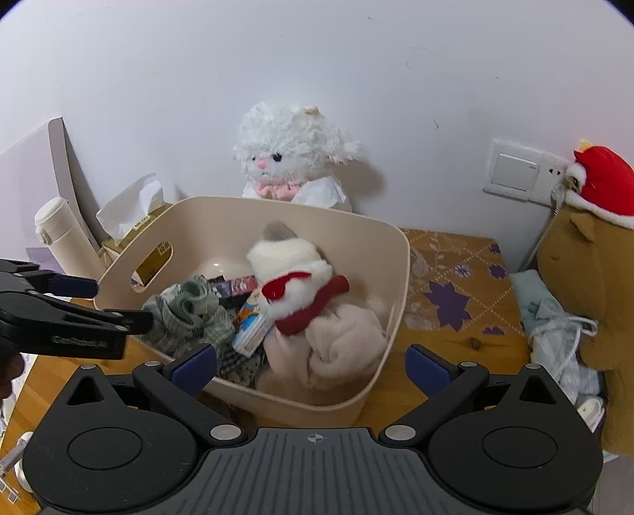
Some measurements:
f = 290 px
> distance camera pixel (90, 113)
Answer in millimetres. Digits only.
380
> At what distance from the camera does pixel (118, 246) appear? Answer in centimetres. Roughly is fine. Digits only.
39
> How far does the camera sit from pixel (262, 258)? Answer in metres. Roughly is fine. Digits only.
0.33
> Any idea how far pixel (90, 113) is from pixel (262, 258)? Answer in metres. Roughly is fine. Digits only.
0.48
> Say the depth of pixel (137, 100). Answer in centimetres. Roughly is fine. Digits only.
37
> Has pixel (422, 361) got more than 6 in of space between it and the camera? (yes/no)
no
